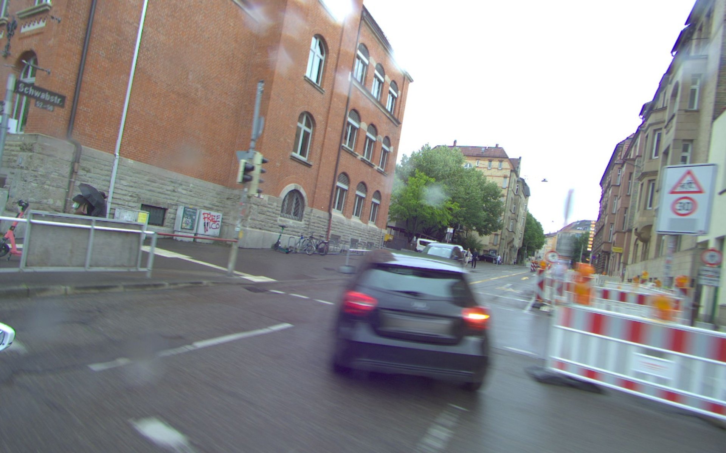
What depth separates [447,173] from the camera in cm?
4543

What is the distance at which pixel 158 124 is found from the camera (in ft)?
49.6

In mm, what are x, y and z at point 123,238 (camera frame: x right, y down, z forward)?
(-4668, 25, 7227)

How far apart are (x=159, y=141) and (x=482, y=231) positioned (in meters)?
45.9

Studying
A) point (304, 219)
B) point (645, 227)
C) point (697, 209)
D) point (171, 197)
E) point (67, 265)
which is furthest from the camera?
point (645, 227)

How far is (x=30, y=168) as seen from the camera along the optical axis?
1162 centimetres

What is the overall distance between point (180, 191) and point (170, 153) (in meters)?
1.60

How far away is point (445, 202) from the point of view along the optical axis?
135 feet

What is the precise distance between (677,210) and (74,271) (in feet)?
49.1

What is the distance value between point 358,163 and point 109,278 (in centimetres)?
2000

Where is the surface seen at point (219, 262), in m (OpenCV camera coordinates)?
(-4.77, 0.81, 12.30)

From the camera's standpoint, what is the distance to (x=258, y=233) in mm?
18057

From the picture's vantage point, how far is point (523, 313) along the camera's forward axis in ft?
35.4

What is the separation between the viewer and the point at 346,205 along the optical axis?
996 inches

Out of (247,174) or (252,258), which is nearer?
(247,174)

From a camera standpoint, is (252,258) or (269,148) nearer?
(252,258)

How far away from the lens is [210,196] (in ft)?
58.0

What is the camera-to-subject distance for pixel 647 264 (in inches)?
973

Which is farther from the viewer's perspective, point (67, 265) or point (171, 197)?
point (171, 197)

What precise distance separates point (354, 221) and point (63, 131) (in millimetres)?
16811

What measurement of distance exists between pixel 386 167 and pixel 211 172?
15.5 m

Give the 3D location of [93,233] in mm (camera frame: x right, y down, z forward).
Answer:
(-4886, -59, 6715)

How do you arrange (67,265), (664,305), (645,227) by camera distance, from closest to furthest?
(67,265)
(664,305)
(645,227)
